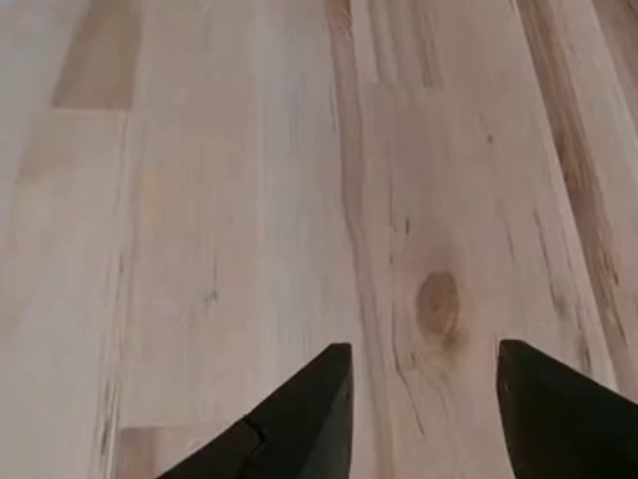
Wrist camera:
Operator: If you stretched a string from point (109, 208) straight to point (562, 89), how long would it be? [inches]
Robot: 8.2
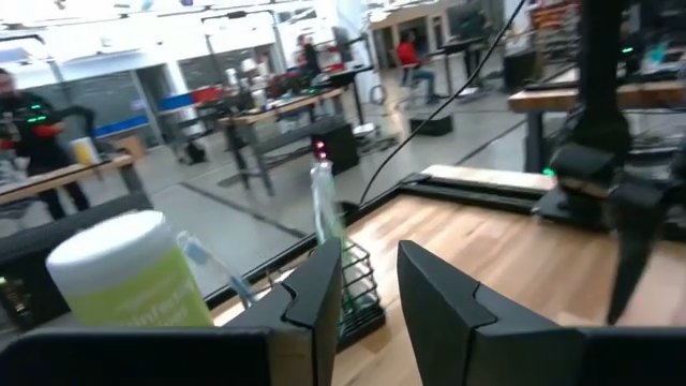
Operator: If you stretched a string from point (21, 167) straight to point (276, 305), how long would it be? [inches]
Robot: 124.8
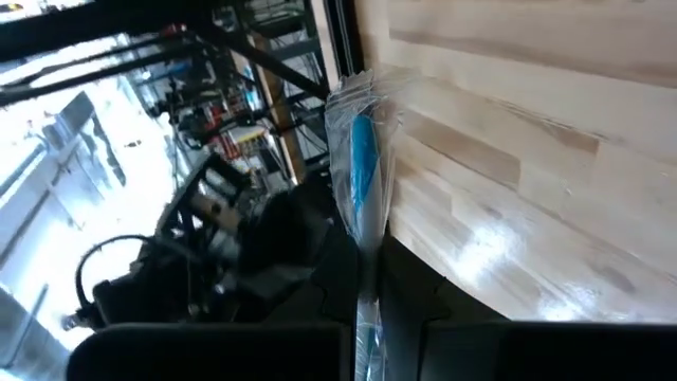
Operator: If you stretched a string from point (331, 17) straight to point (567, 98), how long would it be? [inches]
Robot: 15.7
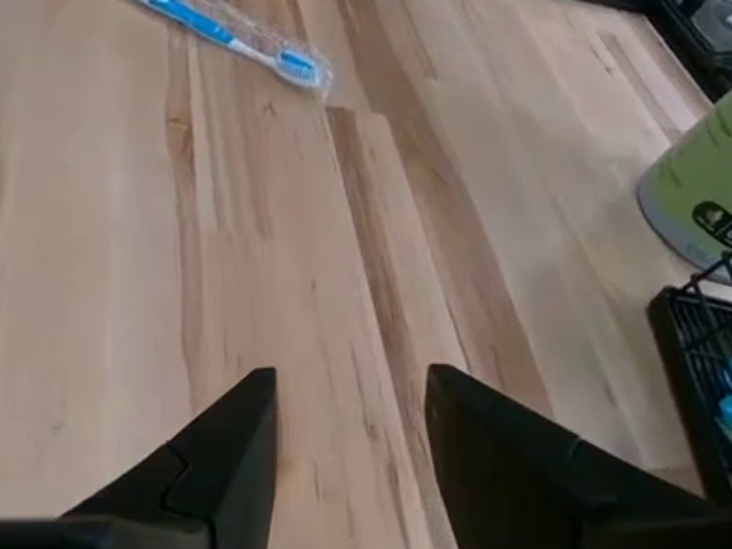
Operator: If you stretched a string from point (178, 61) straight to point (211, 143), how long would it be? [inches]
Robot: 2.8
